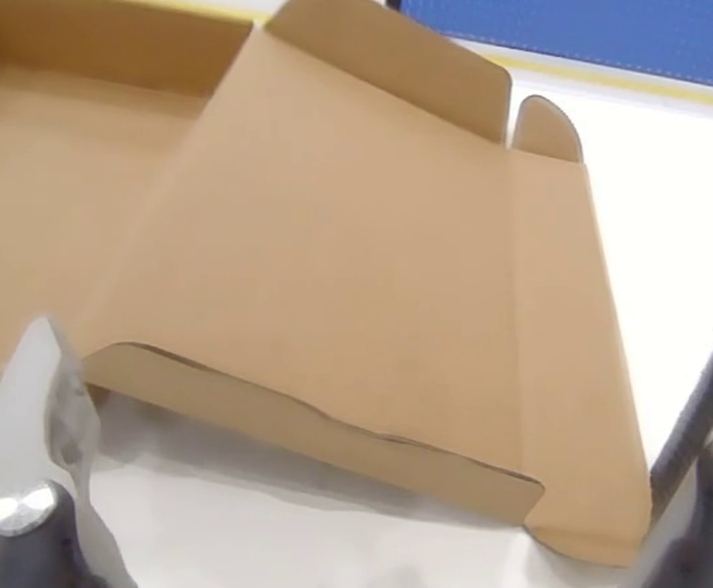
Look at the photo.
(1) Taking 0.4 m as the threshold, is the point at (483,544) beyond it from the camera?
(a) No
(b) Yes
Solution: (a) No
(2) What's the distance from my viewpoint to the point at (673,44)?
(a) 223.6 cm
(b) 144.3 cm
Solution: (a) 223.6 cm
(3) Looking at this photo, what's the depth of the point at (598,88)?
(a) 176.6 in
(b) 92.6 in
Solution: (b) 92.6 in
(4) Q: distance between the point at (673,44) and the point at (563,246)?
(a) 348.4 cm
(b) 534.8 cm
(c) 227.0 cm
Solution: (c) 227.0 cm
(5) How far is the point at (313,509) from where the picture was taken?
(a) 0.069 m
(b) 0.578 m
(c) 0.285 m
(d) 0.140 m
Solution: (c) 0.285 m
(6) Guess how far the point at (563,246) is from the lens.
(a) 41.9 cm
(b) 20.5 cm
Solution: (a) 41.9 cm
